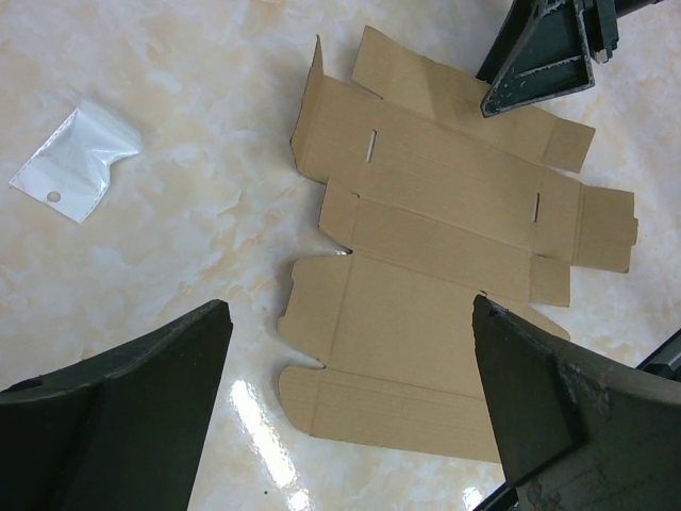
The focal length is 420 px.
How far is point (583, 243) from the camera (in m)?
0.415
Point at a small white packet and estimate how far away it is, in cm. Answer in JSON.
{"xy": [67, 175], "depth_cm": 27.5}
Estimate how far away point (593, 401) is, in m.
0.073
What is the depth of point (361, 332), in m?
0.329
